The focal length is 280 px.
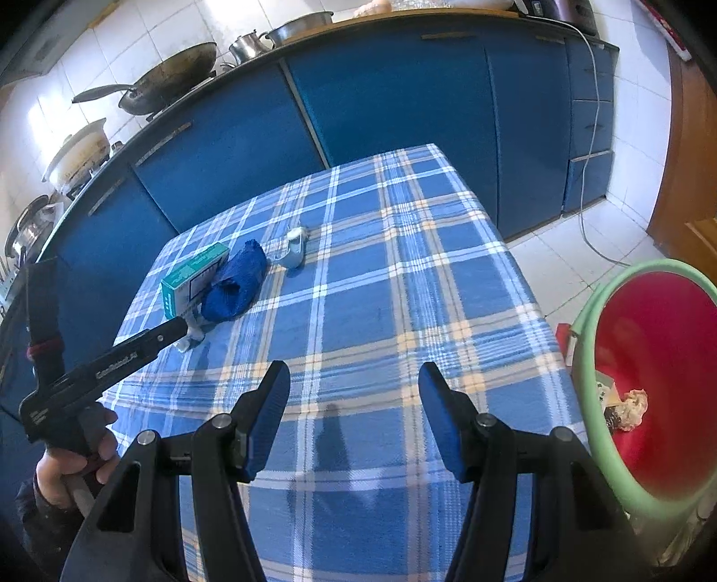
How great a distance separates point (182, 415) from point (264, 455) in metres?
0.186

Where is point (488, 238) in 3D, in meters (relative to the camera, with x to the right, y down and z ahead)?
(0.113, -0.049, 0.212)

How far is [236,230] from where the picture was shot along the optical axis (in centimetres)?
38.3

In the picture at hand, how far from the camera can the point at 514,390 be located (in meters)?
0.133

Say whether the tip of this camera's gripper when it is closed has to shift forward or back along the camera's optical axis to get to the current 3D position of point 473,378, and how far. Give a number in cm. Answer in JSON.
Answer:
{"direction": "forward", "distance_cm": 1.9}

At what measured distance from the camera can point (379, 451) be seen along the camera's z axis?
0.457 feet

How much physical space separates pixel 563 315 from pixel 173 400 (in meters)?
0.947

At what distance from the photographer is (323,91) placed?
430 millimetres

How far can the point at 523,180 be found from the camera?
707 mm

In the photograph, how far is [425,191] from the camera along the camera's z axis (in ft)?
0.937

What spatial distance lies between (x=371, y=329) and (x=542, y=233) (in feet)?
3.377

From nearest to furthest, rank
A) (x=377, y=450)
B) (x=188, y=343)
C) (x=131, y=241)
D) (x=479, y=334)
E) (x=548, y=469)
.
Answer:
(x=548, y=469)
(x=377, y=450)
(x=479, y=334)
(x=188, y=343)
(x=131, y=241)

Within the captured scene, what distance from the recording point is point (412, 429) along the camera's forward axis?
0.142m

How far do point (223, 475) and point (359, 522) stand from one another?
0.107 metres

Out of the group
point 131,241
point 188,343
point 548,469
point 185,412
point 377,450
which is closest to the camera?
point 548,469

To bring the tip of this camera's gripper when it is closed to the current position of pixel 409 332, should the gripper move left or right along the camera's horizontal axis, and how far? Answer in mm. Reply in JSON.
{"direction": "right", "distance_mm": 35}

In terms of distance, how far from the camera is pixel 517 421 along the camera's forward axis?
0.399ft

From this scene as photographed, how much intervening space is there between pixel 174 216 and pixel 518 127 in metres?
0.928

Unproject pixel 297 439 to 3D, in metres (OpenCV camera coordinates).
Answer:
(-0.037, 0.093, 0.159)

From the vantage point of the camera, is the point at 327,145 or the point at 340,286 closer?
the point at 340,286

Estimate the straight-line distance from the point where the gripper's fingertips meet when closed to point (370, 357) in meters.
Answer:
0.054

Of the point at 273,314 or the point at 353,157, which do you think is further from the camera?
the point at 353,157

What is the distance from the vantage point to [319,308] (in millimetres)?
225

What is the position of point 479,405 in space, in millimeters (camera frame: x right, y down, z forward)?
(70, 62, 136)

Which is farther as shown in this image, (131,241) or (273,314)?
(131,241)

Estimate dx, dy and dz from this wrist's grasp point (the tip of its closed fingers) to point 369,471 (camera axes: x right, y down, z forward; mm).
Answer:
(7, 63, 4)
